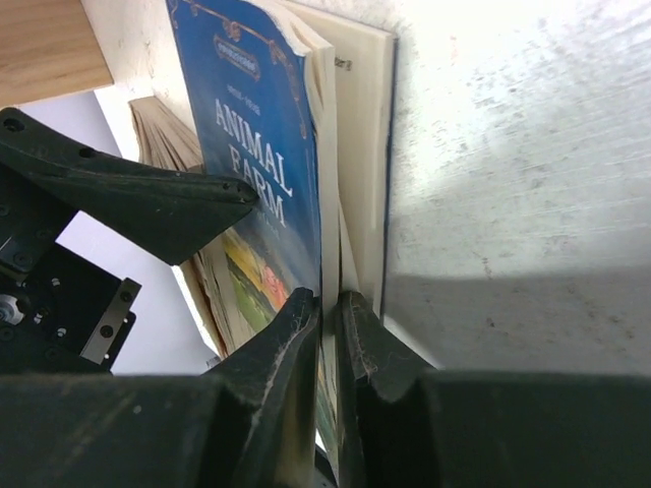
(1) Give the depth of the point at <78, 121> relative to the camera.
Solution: The depth is 74 cm.
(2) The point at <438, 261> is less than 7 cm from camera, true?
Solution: nope
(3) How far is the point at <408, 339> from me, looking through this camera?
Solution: About 14 cm from the camera.
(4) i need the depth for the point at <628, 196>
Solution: Looks like 6 cm.
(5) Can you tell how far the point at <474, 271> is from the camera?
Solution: That's 10 cm.
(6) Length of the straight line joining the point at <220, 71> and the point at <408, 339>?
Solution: That's roughly 12 cm.
